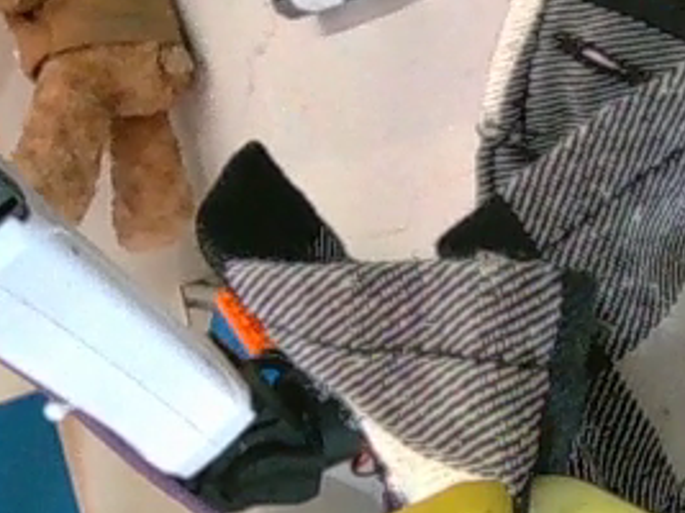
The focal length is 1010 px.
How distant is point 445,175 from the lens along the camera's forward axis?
20.99 inches

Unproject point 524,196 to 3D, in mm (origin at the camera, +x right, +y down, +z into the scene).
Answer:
(20, -6, 106)

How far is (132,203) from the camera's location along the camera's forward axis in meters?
0.77

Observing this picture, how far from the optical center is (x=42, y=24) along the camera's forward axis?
72.7cm

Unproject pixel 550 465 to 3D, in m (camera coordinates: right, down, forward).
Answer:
(0.019, 0.019, 0.093)

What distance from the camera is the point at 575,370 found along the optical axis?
93 mm

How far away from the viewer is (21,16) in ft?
2.42

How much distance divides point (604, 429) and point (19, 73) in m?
0.79

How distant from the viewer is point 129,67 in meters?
0.72

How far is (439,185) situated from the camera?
21.18 inches

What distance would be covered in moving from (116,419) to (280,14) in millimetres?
273

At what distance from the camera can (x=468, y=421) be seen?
9.7cm

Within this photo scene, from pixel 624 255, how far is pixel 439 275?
1.00 inches

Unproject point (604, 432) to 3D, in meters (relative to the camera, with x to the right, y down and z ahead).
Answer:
(0.029, 0.020, 0.111)

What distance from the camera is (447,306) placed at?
0.311 ft
